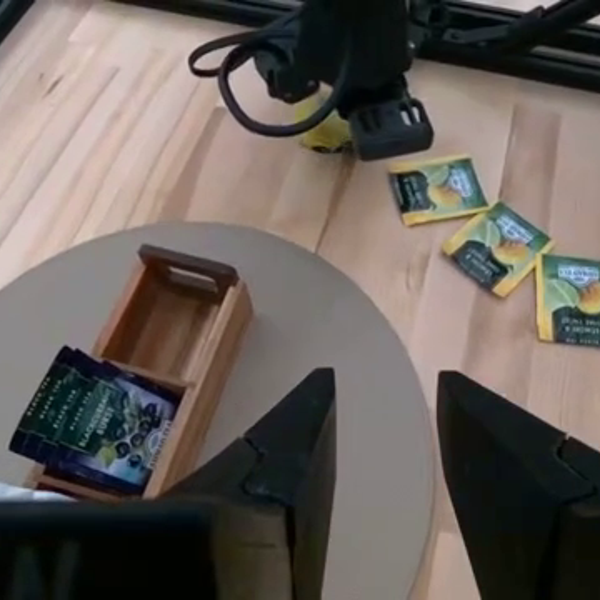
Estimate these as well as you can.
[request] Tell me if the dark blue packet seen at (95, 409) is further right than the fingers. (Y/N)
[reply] N
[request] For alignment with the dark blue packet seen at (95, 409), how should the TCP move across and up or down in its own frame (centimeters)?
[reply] left 15.9 and down 11.6
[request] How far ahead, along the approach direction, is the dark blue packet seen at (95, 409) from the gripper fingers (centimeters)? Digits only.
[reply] 18.9
